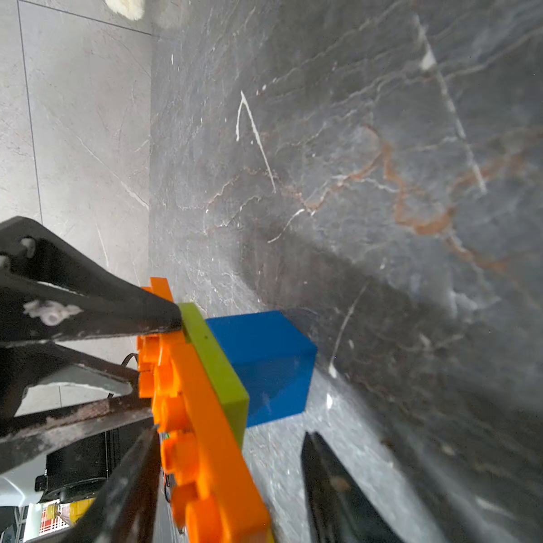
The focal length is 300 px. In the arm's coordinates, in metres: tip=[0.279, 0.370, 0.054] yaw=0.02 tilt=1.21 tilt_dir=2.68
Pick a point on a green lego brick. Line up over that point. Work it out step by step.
Green lego brick: at (227, 385)
Spot straight below the gripper: (347, 419)
Error right in the image: about -0.006 m
Error up in the image: about 0.016 m
Image right, in the arm's axes = (cos(yaw), sin(yaw)) = (cos(0.02), sin(0.02)) = (1.000, 0.020)
Image up, in the arm's axes = (-sin(yaw), cos(yaw)) = (-0.020, 1.000)
Move = error right * image right + error up * image up = -0.006 * (1.000, 0.020) + 0.016 * (-0.020, 1.000) = (-0.006, 0.016) m
New position = tip + move = (0.279, 0.370) + (-0.006, 0.016) = (0.273, 0.386) m
Length of the move = sqrt((-0.006)^2 + 0.016^2) = 0.017 m
Lined up before moving (within 0.02 m)? 0.017 < 0.02, so yes
